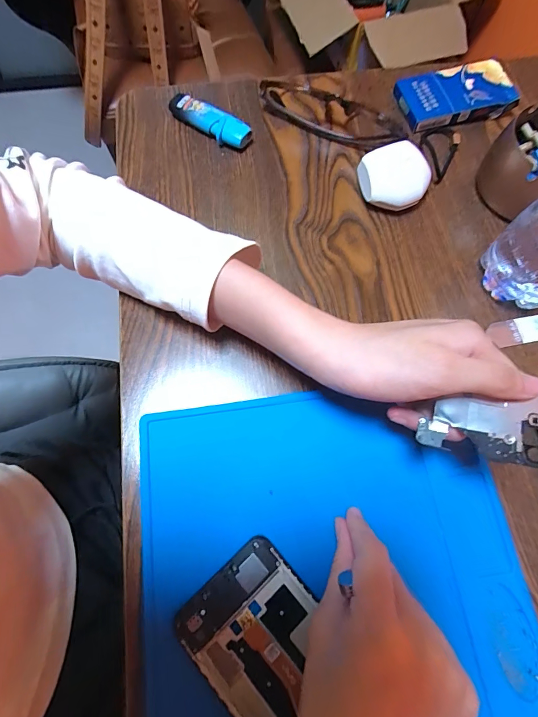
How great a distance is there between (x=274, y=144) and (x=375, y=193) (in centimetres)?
11.1

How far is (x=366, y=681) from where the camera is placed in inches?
5.71

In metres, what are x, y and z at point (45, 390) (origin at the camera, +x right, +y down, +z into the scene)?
(-0.287, 0.041, 0.461)

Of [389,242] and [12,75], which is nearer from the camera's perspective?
[389,242]

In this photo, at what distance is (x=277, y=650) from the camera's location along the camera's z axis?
20.5cm

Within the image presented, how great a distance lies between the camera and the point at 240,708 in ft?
0.638

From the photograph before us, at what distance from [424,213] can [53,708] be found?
525 millimetres

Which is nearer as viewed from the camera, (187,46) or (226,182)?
(226,182)

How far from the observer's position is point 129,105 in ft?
1.131

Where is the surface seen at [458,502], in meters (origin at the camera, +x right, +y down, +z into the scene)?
(0.123, 0.094, 0.234)

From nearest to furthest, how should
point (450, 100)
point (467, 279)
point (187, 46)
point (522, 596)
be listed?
point (522, 596) < point (467, 279) < point (450, 100) < point (187, 46)

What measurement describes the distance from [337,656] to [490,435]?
12.9 centimetres

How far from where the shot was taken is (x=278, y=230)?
303 millimetres

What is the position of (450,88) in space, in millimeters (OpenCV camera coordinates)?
(171, -255, 340)

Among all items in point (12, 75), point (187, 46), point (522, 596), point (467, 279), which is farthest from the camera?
point (12, 75)

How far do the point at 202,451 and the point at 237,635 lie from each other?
107mm

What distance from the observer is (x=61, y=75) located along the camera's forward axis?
1.405 metres

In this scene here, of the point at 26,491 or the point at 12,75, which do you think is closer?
the point at 26,491

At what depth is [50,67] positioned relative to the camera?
1341 millimetres

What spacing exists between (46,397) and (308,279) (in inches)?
14.98

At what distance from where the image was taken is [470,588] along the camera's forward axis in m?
0.219

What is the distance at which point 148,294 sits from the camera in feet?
0.795

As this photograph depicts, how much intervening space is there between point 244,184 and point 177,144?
8.0cm
